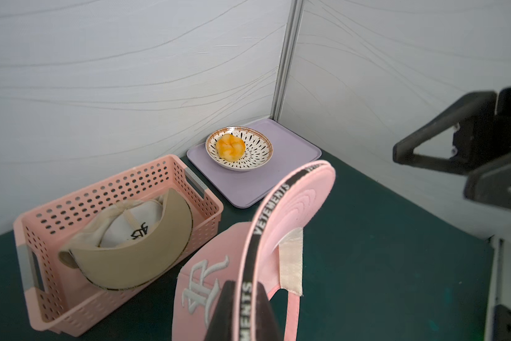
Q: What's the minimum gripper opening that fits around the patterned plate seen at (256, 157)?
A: Approximately 0.203 m.
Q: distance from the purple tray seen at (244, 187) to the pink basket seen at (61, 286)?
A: ~0.398 m
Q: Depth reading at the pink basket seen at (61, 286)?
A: Maybe 0.346 m.
